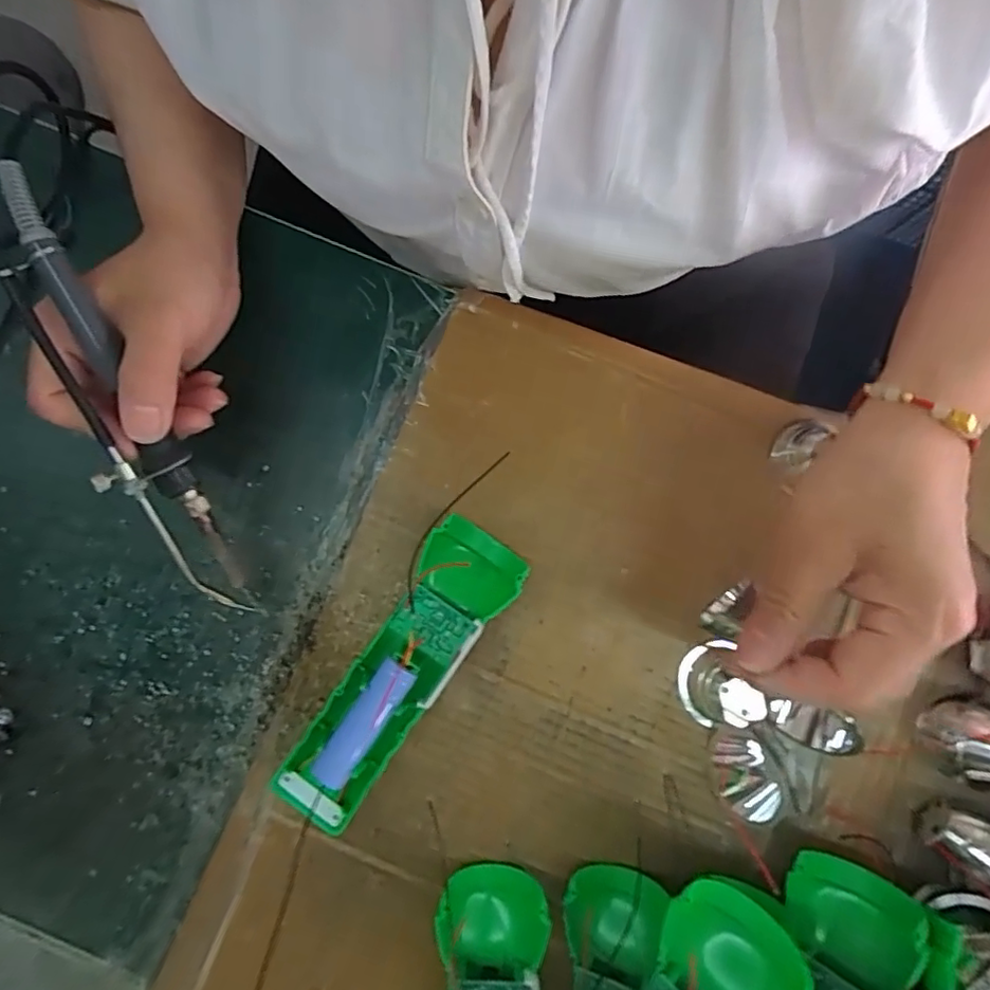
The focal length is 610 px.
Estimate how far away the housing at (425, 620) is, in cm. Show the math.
Opposite edges: (495, 536), (291, 807)
Physical size ≈ 16.8 cm
Size in pixels = √((495 - 291)² + (807 - 536)²) = 339 px
Distance from the camera = focal length · physical size / size in pixels = 610 · 16.8 / 339 = 30.2 cm
